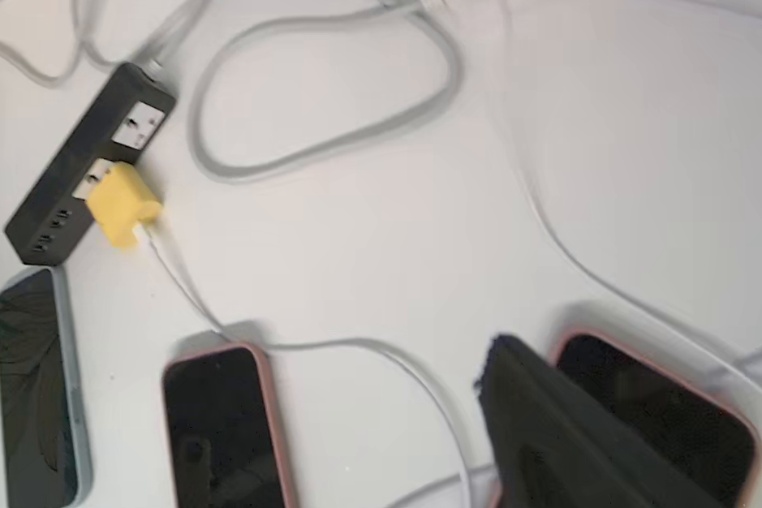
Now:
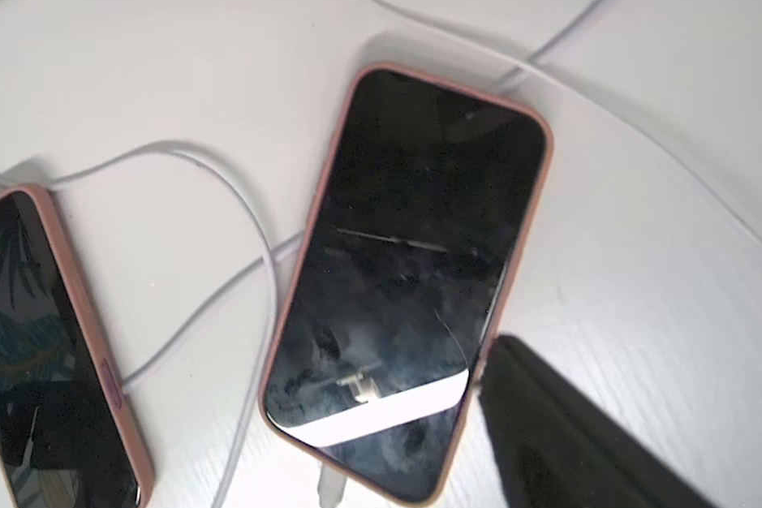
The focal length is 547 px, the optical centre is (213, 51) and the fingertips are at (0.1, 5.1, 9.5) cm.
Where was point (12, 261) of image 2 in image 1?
[230, 409]
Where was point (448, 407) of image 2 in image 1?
out of view
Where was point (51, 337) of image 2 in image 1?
[256, 490]
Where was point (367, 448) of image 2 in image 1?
out of view
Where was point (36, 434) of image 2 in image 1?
out of view
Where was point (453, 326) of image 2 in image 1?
out of view
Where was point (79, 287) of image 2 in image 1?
[282, 449]
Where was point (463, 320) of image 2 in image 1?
out of view
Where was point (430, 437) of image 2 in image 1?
out of view
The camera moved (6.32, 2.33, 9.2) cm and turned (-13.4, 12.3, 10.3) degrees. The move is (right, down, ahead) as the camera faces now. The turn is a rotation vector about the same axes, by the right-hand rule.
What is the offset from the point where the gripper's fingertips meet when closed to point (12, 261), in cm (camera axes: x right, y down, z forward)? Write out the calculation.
Same point in image 1: (230, 409)
Lens distortion: small
With the camera's turn undone = (230, 409) rotated by (13.4, -12.3, -10.3) degrees = (163, 252)
Parallax in x = 163 - 12 = 151 px
Pixels from centre = 163 - 213 = -50 px
Depth = (focal length · move right - pixels from centre · move ahead) / parallax = (547 · 6.32 - (-50) · 9.2) / 151 = (3457.04 - (-460)) / 151 = 3917.04 / 151 = 25.9 cm
Right of the camera ≈ -9.5 cm
Down from the camera ≈ 9.3 cm
From the fingertips = (right, down, depth) - fingertips = (-9.5, 9.3, 25.9) - (0.1, 5.1, 9.5) = (-9.6, 4.2, 16.4) cm
Between the fingers? no
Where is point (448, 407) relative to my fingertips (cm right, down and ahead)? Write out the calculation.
Same point in image 1: out of view, so can't triangulate
Estimated depth ≈ 20.6 cm
Right of the camera ≈ 8.9 cm
Down from the camera ≈ 12.5 cm
From the fingertips = (right, down, depth) - fingertips = (8.9, 12.5, 20.6) - (0.1, 5.1, 9.5) = (8.8, 7.4, 11.1) cm
Between the fingers? no
